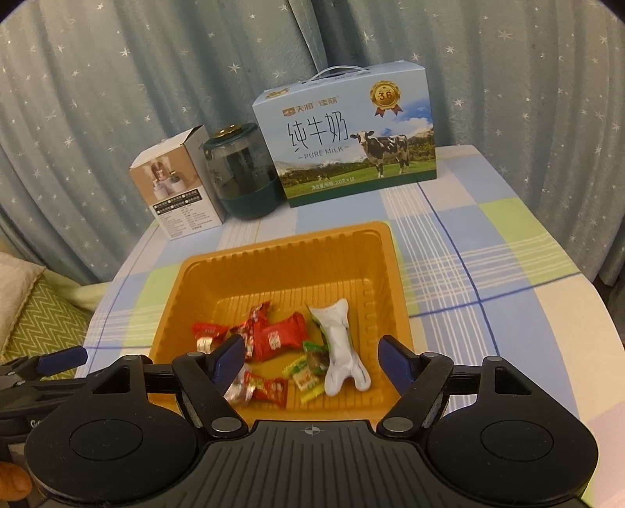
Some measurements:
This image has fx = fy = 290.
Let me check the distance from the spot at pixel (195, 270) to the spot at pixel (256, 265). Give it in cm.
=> Approximately 8.7 cm.
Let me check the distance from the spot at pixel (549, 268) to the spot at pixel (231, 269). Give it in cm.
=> Approximately 41.3 cm.
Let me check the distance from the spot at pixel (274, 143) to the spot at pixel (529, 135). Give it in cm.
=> Approximately 64.3 cm.
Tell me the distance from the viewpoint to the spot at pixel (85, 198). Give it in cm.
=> The spot at pixel (85, 198) sits about 73.0 cm away.
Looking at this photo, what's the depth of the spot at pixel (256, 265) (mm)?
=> Estimated at 359 mm.
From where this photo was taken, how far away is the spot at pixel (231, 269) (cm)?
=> It's roughly 36.7 cm from the lens.
